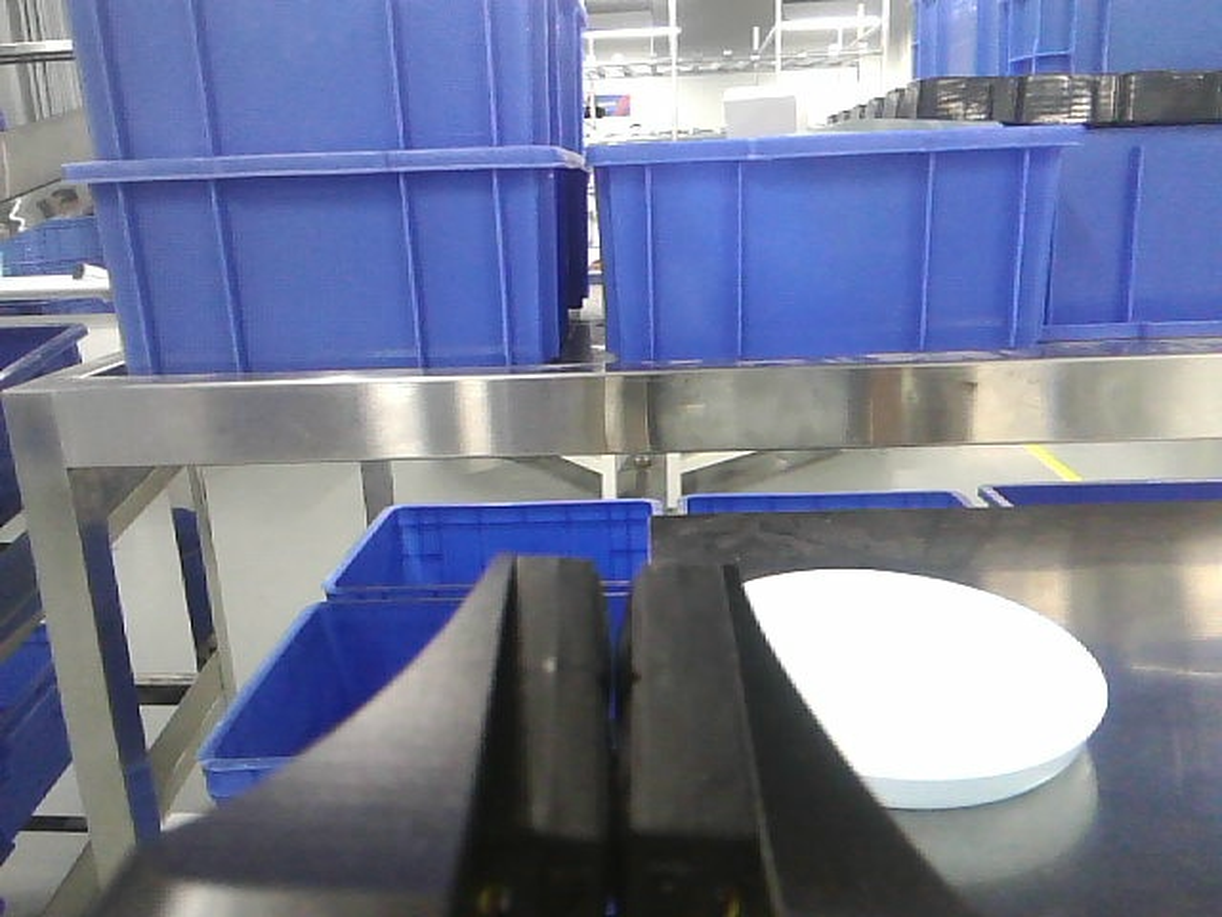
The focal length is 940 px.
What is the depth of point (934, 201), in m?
0.674
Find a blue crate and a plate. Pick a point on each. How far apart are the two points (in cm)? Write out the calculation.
Blue crate: pixel (812, 247), depth ≈ 68.7 cm
Plate: pixel (957, 698), depth ≈ 42.5 cm
Difference across the image ≈ 24.9 cm
Depth difference = 68.7 - 42.5 = 26.2 cm
Straight-line distance = √(difference across the image² + depth difference²) = √(24.9² + 26.2²) = 36.1 cm
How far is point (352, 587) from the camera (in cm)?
124.0
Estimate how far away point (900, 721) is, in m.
0.410
